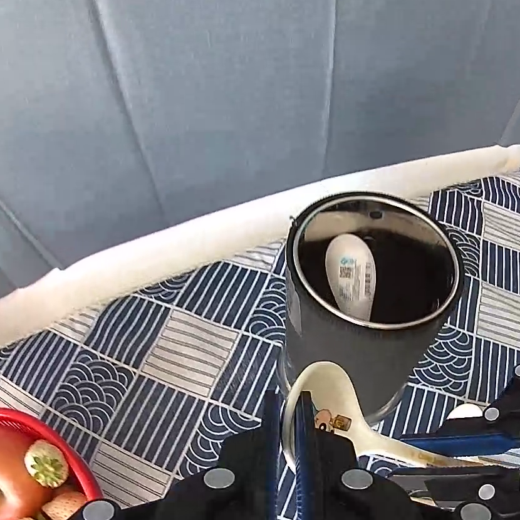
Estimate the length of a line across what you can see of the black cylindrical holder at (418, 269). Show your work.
Physical size ≈ 8.6 cm
Edge pixels: (286, 274), (437, 330)
Size in the image = √((437 - 286)² + (330 - 274)²) = 161 px
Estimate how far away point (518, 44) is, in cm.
35.7
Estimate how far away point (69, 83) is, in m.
0.241
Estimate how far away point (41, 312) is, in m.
0.411
